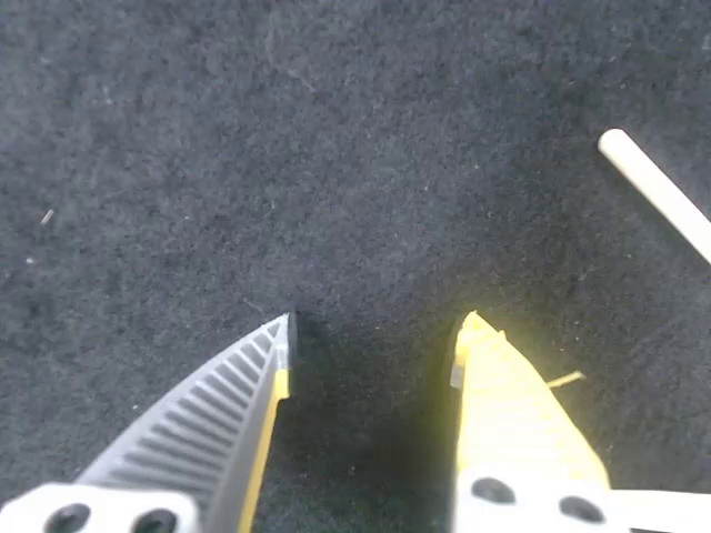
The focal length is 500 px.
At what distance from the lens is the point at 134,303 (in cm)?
12.3

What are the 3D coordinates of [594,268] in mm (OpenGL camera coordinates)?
(64, -2, -130)

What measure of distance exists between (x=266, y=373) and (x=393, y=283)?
41 millimetres

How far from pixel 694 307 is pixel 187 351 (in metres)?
0.132

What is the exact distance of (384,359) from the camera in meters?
0.130

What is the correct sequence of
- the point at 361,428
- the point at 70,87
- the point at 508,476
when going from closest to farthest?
the point at 508,476 < the point at 70,87 < the point at 361,428

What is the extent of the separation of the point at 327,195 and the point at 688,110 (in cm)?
9.1

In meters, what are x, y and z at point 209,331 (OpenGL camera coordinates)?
(-0.033, -0.018, -0.125)

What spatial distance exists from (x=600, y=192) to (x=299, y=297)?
79 millimetres

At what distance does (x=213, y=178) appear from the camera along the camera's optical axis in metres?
0.118

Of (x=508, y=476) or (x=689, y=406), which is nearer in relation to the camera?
(x=508, y=476)

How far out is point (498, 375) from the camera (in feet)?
0.332

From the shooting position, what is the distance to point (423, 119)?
0.119m

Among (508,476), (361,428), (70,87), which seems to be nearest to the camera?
(508,476)

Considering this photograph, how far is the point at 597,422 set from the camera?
138 mm

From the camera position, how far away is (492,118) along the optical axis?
0.120 meters

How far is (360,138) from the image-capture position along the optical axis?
0.390 feet

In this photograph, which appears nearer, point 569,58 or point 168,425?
point 168,425

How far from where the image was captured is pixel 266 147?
0.387ft

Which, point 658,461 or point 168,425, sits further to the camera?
point 658,461

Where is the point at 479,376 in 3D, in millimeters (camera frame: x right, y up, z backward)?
(27, -23, -101)

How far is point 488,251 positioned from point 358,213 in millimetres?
34

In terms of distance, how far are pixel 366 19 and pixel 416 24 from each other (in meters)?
0.011
